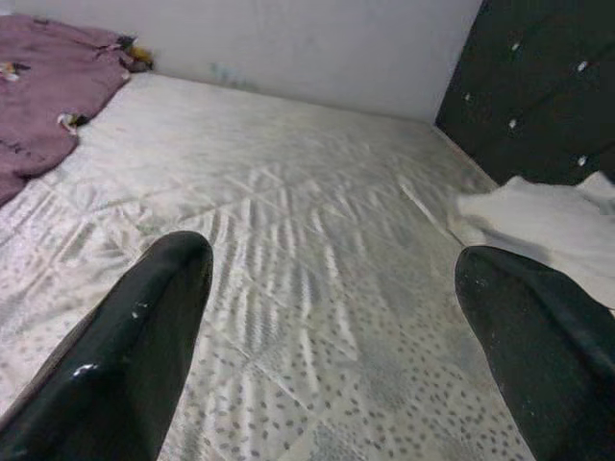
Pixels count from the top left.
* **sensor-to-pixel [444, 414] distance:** 47.9 centimeters
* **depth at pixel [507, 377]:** 8.0 centimeters
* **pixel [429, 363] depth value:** 54.2 centimeters
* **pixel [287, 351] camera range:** 50.5 centimeters
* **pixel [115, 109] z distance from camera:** 101.5 centimeters
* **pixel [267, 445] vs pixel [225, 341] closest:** pixel [267, 445]
